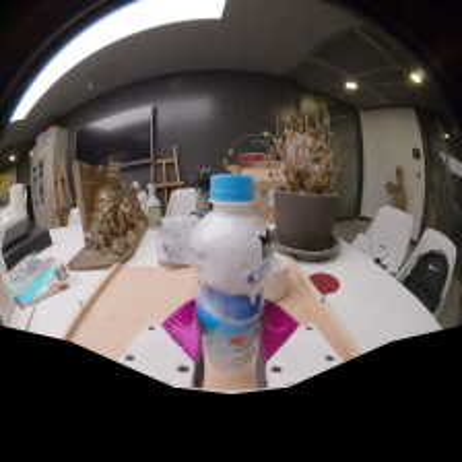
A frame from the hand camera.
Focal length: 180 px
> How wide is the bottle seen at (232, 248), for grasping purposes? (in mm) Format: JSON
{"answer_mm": 41}
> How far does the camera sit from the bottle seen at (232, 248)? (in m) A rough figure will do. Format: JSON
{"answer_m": 0.09}
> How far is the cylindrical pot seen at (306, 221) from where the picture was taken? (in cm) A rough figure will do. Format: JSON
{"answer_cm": 50}
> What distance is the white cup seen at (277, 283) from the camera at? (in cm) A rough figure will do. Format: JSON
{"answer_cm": 35}
